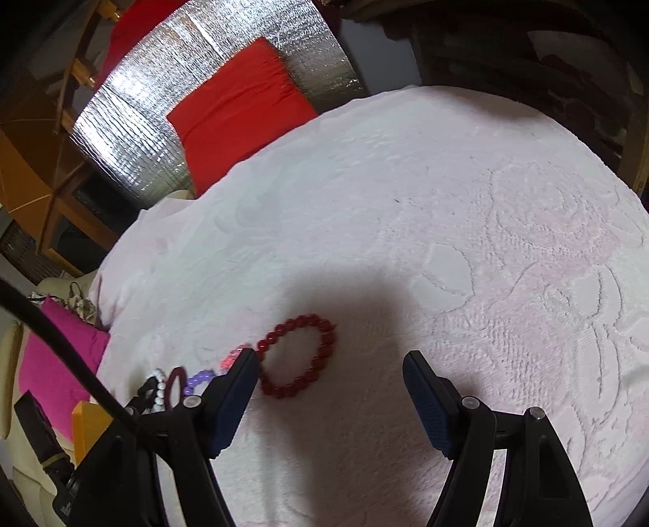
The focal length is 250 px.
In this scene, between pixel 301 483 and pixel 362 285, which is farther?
pixel 362 285

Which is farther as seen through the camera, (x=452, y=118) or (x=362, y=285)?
(x=452, y=118)

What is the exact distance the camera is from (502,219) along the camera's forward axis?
0.15 m

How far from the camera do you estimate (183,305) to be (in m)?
0.28

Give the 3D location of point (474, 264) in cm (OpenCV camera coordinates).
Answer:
(9.7, -1.4, 14.5)

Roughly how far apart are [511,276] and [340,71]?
2.651 ft

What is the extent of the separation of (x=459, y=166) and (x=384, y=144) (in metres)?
0.10

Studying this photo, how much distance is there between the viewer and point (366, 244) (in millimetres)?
194

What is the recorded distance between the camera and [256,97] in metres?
0.50

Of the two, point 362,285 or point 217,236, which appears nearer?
point 362,285

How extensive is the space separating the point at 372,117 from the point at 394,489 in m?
0.43

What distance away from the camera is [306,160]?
322 mm

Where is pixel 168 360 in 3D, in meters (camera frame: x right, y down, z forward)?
(-0.188, 0.088, 0.241)

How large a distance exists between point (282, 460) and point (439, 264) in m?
0.17

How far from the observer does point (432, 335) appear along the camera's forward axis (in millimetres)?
139

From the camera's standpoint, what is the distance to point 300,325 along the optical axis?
0.597ft

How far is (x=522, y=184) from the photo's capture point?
5.99 inches
